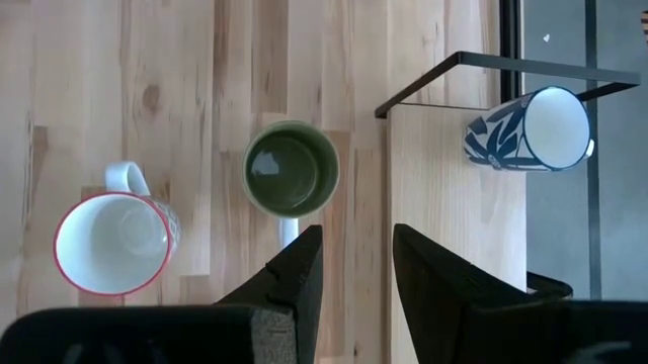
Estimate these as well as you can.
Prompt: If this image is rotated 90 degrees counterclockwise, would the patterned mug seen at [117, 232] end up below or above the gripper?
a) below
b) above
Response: a

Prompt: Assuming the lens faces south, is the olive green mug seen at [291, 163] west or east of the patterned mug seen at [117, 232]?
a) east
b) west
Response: b

